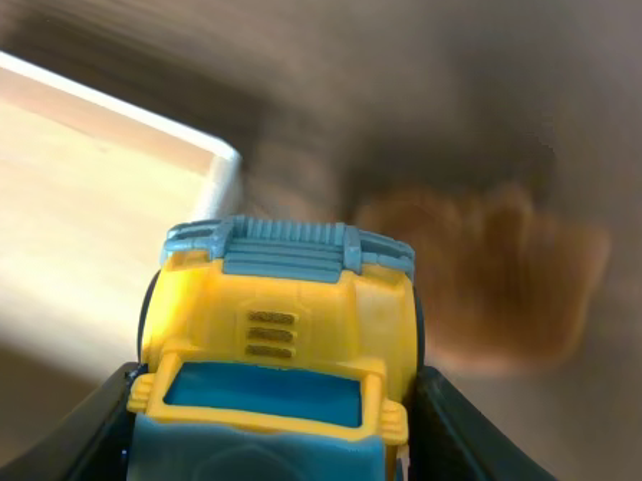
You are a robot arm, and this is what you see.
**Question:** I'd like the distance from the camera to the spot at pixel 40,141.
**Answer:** around 26.6 cm

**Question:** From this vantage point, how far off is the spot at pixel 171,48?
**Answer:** around 28.2 cm

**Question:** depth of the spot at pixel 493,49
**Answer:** around 31.1 cm

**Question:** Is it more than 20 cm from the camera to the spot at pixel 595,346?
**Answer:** yes

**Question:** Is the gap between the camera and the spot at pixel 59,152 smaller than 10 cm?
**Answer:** no

